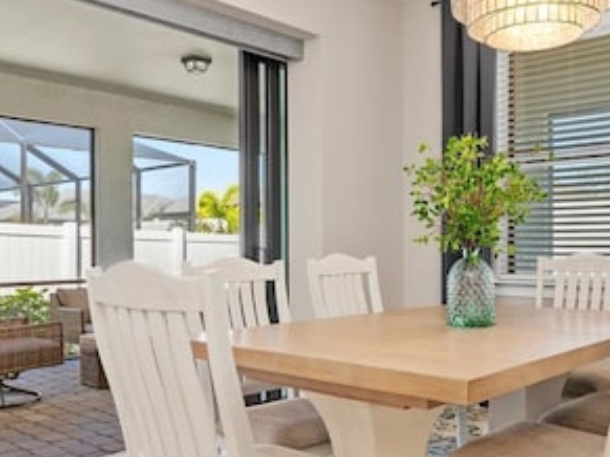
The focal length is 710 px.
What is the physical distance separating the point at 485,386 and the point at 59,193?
682 centimetres

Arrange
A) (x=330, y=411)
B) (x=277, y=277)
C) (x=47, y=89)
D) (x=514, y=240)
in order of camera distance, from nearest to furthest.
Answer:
(x=330, y=411) < (x=277, y=277) < (x=514, y=240) < (x=47, y=89)

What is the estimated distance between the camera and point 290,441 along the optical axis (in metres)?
2.27

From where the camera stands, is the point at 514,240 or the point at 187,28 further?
the point at 514,240

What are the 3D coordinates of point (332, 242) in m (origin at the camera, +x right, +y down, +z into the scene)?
(0.17, 0.08, 4.28)

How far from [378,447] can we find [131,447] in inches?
26.0

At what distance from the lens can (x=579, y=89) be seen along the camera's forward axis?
4.07 meters

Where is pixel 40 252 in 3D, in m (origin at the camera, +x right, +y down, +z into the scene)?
(-2.75, 0.26, 7.48)

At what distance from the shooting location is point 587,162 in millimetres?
4021

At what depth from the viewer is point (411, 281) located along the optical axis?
4.75 meters

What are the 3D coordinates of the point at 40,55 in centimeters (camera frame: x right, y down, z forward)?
(-229, -150, 626)

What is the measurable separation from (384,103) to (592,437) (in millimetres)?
3056

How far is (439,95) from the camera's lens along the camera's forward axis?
4631mm

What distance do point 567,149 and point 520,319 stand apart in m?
1.89

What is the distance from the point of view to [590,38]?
4.02m

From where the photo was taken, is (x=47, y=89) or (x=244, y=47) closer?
(x=244, y=47)

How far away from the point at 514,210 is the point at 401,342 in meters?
0.72

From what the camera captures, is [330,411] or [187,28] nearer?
[330,411]

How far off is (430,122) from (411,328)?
8.56 ft

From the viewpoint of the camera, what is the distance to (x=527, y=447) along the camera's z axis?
6.28ft

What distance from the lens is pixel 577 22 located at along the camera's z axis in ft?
8.00

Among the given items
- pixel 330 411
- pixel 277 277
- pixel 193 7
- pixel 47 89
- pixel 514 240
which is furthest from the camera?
pixel 47 89

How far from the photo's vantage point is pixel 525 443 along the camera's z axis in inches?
76.8
